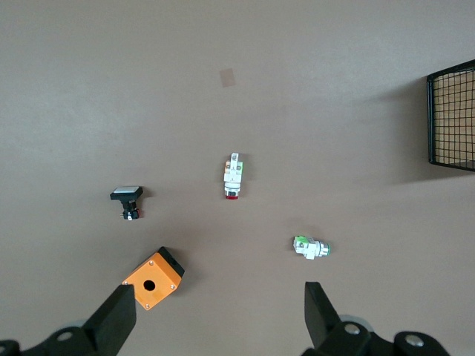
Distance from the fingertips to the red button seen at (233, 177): 34.5 cm.
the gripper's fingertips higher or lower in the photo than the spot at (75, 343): Higher.
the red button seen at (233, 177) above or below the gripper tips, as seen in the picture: Above.
